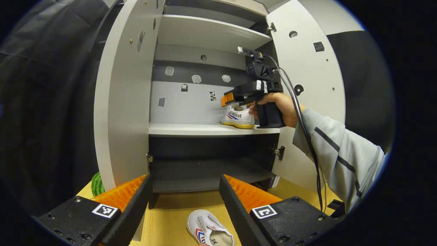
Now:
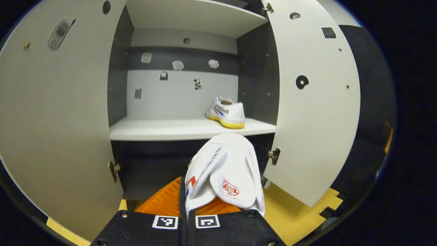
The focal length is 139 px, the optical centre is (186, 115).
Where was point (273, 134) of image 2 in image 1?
[278, 134]
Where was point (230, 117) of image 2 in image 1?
[243, 120]
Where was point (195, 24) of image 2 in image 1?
[210, 43]
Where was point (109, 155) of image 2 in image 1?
[144, 147]
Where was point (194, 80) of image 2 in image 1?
[209, 92]
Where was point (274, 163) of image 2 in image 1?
[280, 159]
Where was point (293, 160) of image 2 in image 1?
[296, 157]
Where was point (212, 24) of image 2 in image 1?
[225, 43]
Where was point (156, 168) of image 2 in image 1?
[177, 167]
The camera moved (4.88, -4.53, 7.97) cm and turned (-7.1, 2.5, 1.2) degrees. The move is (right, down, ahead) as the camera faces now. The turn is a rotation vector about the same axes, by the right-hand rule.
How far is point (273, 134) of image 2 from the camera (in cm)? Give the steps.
Match in image 1: (278, 134)
Lens distortion: too large to triangulate
Depth by eye: about 35.6 cm
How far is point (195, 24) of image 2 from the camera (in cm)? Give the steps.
Match in image 1: (210, 43)
Lens distortion: too large to triangulate
Depth by eye: about 44.9 cm
